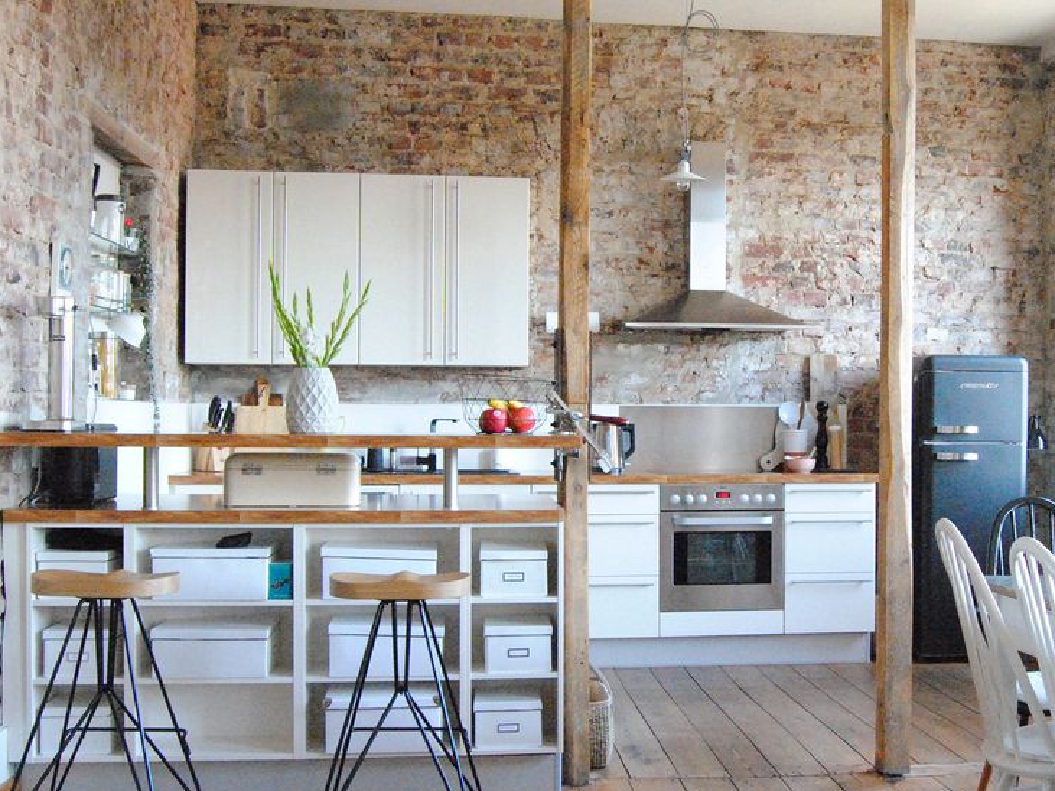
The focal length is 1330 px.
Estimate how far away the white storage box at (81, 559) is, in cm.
418.0
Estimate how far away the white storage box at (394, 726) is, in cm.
427.3
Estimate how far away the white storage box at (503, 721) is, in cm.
430.9
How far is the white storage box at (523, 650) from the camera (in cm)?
434.0
